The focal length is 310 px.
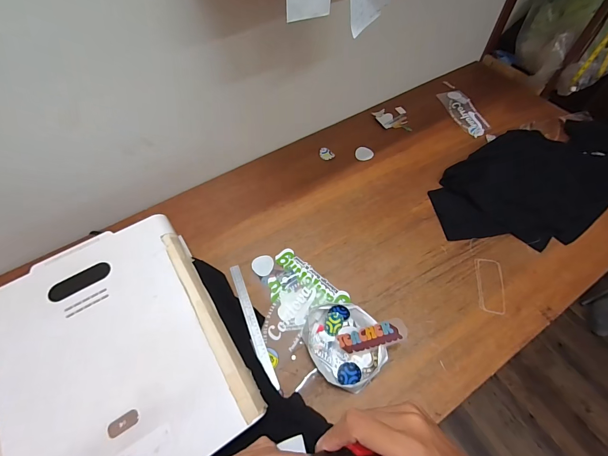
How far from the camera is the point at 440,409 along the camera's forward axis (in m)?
0.678

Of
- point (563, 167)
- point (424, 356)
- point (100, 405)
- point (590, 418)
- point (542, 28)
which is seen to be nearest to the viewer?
point (100, 405)

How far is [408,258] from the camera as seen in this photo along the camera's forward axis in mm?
861

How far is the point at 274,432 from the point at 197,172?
0.747 metres

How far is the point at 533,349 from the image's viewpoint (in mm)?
1479

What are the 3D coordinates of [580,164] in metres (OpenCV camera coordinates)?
(0.944, -0.218, 1.050)

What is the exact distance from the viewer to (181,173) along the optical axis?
95.5 centimetres

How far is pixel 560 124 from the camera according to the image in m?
1.140

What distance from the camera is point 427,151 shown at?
1.083 m

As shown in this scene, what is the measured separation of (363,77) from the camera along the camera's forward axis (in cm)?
115.0

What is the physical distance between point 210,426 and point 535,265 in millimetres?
886

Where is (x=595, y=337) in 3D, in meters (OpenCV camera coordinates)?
(1.436, 0.538, 1.513)

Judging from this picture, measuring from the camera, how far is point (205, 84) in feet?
2.628

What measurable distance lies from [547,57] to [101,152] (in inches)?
59.81

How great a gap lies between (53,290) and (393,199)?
0.893 metres

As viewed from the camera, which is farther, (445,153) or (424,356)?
(445,153)

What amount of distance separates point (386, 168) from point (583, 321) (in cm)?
139.4

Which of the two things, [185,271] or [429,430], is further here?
[185,271]

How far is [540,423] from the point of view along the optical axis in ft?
4.381

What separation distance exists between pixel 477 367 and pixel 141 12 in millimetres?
1050

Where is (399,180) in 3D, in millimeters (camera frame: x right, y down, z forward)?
(314, -158, 1013)

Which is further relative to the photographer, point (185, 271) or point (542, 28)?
point (542, 28)

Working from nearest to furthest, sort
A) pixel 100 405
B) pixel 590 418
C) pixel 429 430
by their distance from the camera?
1. pixel 429 430
2. pixel 100 405
3. pixel 590 418
